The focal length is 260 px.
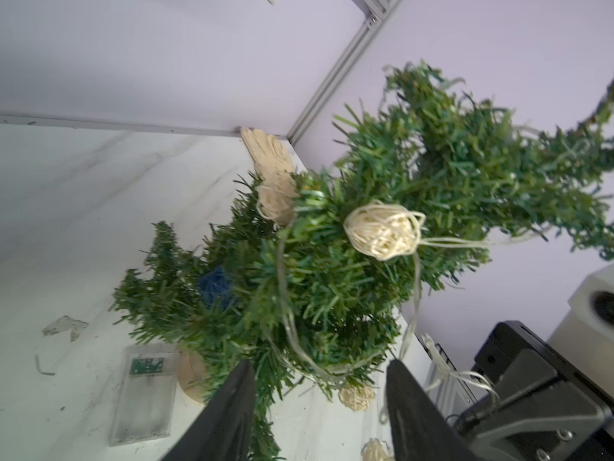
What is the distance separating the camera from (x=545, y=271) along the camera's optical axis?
1.739 feet

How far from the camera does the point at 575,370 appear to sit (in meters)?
0.165

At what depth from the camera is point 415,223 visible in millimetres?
116

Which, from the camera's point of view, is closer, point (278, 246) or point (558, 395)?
point (278, 246)

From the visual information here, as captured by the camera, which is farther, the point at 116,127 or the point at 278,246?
the point at 116,127

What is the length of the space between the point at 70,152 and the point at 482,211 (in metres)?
0.513

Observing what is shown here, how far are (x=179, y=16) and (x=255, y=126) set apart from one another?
312mm

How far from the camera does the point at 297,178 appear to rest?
0.424 ft

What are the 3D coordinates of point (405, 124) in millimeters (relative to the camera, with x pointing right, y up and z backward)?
(45, 45, -113)

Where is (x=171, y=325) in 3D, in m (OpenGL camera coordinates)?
(-0.091, -0.060, -0.183)

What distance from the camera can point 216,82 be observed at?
518 mm

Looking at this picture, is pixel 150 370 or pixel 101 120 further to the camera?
pixel 101 120

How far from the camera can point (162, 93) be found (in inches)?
18.84

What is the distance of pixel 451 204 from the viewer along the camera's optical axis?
12.6cm

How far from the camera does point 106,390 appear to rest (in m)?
0.290

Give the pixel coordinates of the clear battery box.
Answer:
[141,398]

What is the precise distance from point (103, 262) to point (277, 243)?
0.326m

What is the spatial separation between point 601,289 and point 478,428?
0.361ft
